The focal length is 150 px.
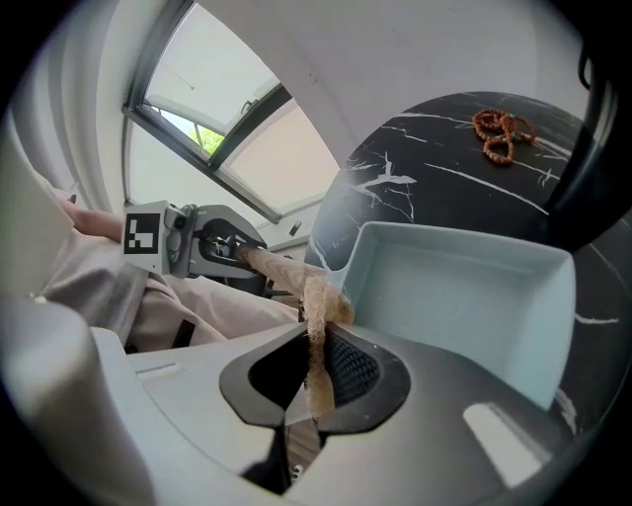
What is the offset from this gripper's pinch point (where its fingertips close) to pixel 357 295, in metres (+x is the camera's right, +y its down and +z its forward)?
(0.050, -0.004, 0.048)

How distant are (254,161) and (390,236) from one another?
1206mm

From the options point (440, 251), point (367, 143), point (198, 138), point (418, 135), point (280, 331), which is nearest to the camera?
point (280, 331)

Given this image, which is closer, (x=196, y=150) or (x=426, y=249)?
(x=426, y=249)

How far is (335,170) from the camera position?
1006mm

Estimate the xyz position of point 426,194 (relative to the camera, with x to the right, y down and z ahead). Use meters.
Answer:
(0.137, -0.070, 0.158)

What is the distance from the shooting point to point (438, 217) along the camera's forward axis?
14.0cm

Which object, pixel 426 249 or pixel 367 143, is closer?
pixel 426 249

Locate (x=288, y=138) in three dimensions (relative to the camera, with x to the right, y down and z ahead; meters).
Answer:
(-0.185, -0.711, 0.826)

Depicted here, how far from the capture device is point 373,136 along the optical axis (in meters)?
0.26

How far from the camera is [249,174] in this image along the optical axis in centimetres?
110.0

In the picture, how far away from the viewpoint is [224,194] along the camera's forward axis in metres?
1.18

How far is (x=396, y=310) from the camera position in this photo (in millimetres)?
129

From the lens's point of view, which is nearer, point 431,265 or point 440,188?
point 431,265

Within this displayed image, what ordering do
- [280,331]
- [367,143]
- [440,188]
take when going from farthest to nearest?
[367,143] → [440,188] → [280,331]

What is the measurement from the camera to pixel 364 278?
158mm

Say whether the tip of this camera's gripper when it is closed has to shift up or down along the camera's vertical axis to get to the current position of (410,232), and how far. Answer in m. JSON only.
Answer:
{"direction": "up", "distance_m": 0.069}

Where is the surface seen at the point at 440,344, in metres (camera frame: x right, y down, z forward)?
(0.106, 0.082, 0.094)

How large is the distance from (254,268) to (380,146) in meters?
0.30

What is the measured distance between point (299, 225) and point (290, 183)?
37.6 centimetres

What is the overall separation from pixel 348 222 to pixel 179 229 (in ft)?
0.77

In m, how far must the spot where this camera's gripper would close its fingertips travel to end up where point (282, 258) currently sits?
0.09

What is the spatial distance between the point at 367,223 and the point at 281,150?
41.24 inches

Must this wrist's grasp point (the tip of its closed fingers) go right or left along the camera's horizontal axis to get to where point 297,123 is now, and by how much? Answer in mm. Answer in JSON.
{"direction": "left", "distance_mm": 111}

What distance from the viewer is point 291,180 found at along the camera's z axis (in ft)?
3.72

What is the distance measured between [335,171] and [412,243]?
1040 millimetres

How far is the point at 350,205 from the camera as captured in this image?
223mm
